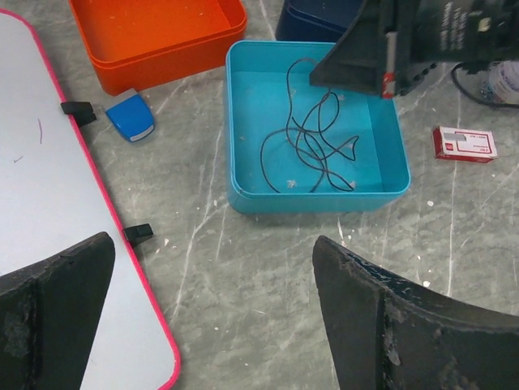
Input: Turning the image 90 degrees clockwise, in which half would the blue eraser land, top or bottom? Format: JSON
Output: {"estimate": "top"}
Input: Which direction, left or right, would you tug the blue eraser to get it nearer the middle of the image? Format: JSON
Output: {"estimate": "right"}
